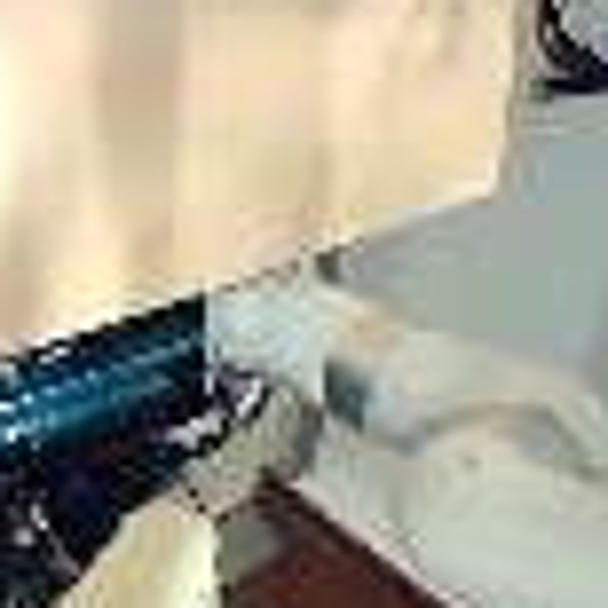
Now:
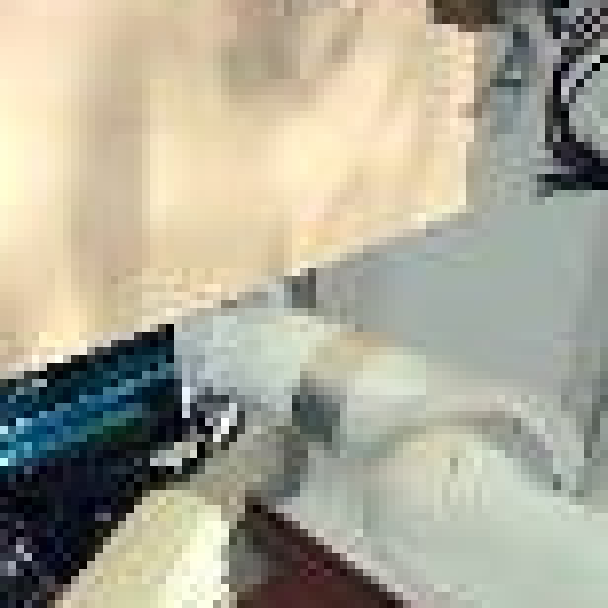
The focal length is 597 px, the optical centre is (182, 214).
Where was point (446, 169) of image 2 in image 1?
[477, 147]
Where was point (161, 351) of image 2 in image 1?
[186, 324]
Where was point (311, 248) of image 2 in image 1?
[339, 222]
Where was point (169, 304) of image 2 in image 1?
[194, 275]
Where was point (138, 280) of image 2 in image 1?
[165, 249]
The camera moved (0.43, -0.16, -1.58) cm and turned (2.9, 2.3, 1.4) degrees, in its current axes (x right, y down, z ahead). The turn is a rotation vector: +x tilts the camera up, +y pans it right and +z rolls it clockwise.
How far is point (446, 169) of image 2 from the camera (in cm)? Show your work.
In image 1: (477, 147)
Lens distortion: too large to triangulate
Depth by eye ≈ 68.5 cm
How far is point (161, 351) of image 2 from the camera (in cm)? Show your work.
In image 1: (186, 324)
Lens distortion: small
Corrected for the turn = (186, 324) rotated by (-2.9, -2.3, -1.4) degrees = (165, 356)
Shift in y = 356 − 351 = 5 px, too small to triangulate
Depth by eye ≈ 50.9 cm
